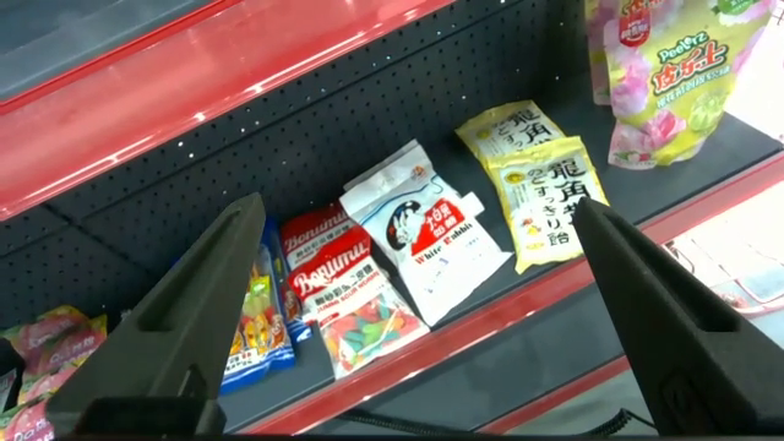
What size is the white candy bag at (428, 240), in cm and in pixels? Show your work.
Real size ≈ 21.0 cm
Edge pixels: (373, 174), (471, 292)
Apparent size = √((471 − 373)² + (292 − 174)²) = 153 px
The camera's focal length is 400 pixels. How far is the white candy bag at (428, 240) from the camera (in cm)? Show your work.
Depth = focal length × real size / apparent size = 400 × 21.0 / 153 = 54.9 cm
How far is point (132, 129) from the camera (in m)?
0.173
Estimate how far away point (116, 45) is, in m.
0.163
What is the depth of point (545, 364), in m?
0.806
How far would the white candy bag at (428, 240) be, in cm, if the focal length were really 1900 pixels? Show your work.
Depth = focal length × real size / apparent size = 1900 × 21.0 / 153 = 260.8 cm
